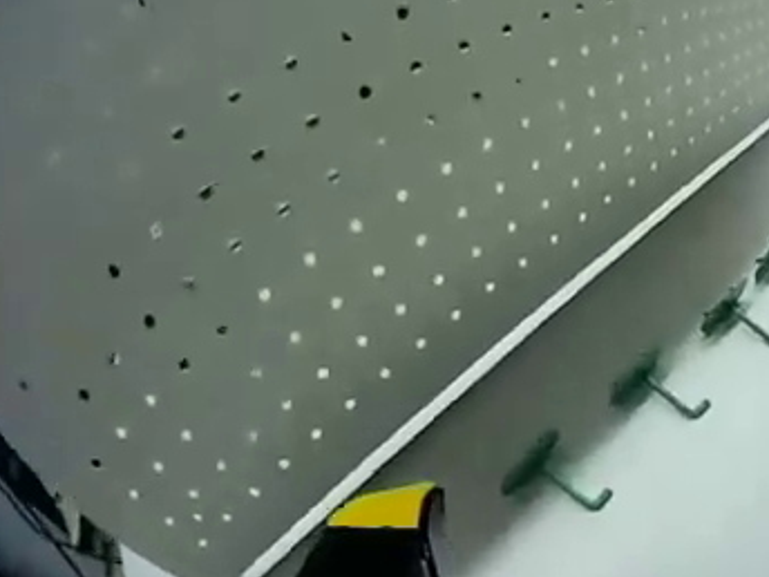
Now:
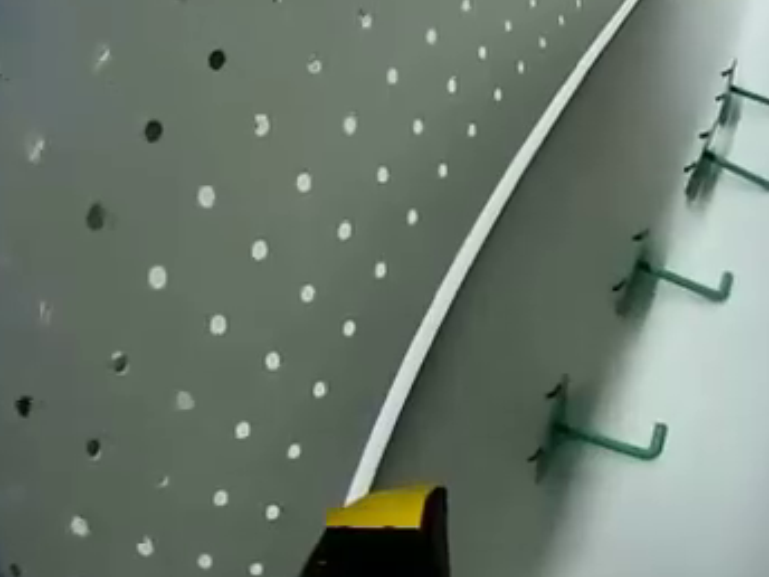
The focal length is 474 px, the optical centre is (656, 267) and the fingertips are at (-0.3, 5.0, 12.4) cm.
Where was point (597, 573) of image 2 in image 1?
out of view
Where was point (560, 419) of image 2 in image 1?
[540, 460]
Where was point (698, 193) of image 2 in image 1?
[714, 333]
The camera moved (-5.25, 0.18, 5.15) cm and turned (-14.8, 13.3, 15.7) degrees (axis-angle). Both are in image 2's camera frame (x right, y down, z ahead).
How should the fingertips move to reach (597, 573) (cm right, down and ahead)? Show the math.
Match in image 1: out of view, so can't triangulate
Estimated depth ≈ 14.4 cm
Right of the camera ≈ -2.1 cm
Down from the camera ≈ 11.0 cm
From the fingertips = (right, down, depth) - fingertips = (-2.1, 11.0, 14.4) - (-0.3, 5.0, 12.4) = (-1.8, 6.0, 2.0) cm
Would the fingertips close on that exact spot? no
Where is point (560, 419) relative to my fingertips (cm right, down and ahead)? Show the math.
Match in image 1: (540, 460)
Lens distortion: large, but it has little effect on this depth
Without the rotation = (540, 460) rotated by (14.8, -13.3, -15.7) degrees = (471, 376)
Disparity in x = 471 - 560 = -89 px
Pixels from centre = 471 - 656 = -185 px
Depth = (focal length · move right - pixels from centre · move ahead) / disparity = (474 · (-5.25) - (-185) · 5.15) / (-89) = (-2488.5 - (-952.75)) / (-89) = -1535.75 / (-89) = 17.3 cm
Right of the camera ≈ -3.7 cm
Down from the camera ≈ 5.8 cm
From the fingertips = (right, down, depth) - fingertips = (-3.7, 5.8, 17.3) - (-0.3, 5.0, 12.4) = (-3.4, 0.8, 4.9) cm
Would the fingertips close on that exact spot? no
